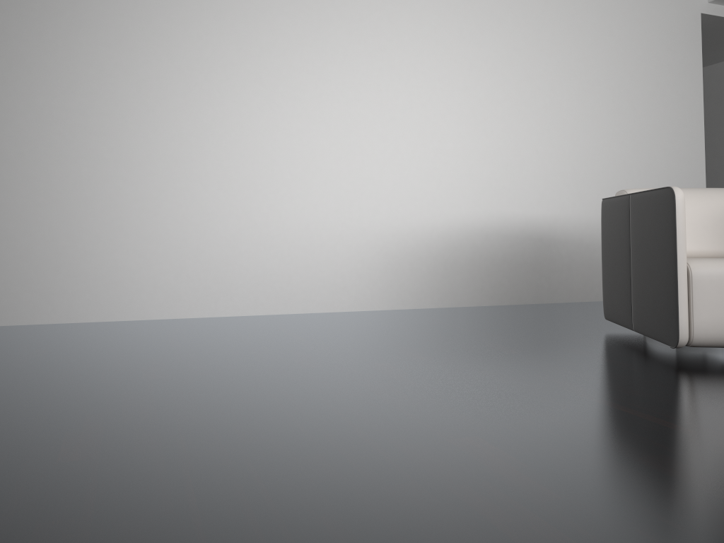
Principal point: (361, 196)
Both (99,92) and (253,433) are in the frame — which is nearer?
(253,433)

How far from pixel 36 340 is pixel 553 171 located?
11.0 ft

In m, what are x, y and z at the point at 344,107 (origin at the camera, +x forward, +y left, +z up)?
(3.88, 0.11, 0.56)

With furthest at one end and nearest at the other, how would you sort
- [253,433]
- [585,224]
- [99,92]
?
[585,224] → [99,92] → [253,433]

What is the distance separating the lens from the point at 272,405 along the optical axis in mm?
1707

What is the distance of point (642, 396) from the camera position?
5.95 feet

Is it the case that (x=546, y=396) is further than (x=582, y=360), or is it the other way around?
(x=582, y=360)

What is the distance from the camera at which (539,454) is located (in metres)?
1.33

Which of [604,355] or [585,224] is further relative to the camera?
[585,224]

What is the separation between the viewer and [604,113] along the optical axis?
4.60 m

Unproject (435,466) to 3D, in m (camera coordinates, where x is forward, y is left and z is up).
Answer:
(1.26, -0.15, -0.55)

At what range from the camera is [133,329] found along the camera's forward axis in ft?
10.1

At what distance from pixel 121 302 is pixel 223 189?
32.3 inches

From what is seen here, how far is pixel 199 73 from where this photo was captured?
3.58 metres

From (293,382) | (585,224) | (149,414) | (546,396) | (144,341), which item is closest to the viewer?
(149,414)

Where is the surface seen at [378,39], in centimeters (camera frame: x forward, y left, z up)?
(399, -11, 101)

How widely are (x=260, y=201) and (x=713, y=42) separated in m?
4.63

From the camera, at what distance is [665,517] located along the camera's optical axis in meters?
1.04

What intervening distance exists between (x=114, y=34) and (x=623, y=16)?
3614 millimetres

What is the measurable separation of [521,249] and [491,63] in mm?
1290

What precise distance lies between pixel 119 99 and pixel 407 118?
68.5 inches

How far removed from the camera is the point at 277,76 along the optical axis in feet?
12.3

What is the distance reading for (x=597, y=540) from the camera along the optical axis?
96 centimetres
